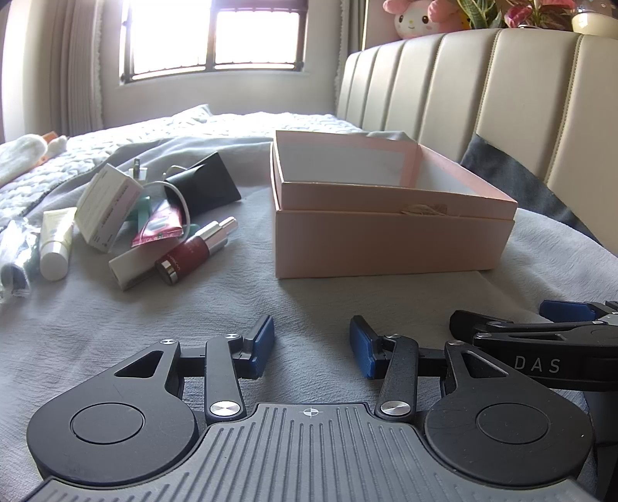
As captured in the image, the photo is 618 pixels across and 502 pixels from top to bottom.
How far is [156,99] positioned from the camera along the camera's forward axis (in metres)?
1.674

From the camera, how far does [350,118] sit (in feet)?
3.438

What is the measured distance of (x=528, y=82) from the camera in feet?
0.940

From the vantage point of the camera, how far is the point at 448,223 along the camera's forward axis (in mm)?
193

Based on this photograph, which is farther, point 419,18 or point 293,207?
point 419,18

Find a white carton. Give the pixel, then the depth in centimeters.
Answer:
[108, 205], 19.7 centimeters

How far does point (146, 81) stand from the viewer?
1580 millimetres

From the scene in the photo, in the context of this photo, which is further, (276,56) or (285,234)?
(276,56)

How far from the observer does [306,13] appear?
1561 mm

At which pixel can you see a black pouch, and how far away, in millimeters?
[205, 185], 269 millimeters

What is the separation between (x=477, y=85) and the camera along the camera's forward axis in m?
0.401

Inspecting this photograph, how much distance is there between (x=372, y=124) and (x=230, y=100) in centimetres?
142.7

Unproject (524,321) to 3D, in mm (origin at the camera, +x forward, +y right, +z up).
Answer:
(168, 161, -49)

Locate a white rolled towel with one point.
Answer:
(23, 155)

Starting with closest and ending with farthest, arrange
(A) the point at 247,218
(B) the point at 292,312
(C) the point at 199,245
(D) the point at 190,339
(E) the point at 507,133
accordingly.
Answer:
(D) the point at 190,339
(B) the point at 292,312
(C) the point at 199,245
(A) the point at 247,218
(E) the point at 507,133

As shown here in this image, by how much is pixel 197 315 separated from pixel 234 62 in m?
2.201

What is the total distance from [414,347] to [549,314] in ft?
0.586

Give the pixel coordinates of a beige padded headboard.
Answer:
[502,97]

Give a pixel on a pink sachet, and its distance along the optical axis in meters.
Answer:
[160,224], 0.197 meters

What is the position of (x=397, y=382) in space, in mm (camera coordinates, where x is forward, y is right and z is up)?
(73, 25, -36)

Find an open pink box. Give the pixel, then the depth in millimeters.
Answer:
[386,239], 193 millimeters

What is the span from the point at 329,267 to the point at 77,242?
0.236m

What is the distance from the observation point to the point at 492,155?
38.6cm
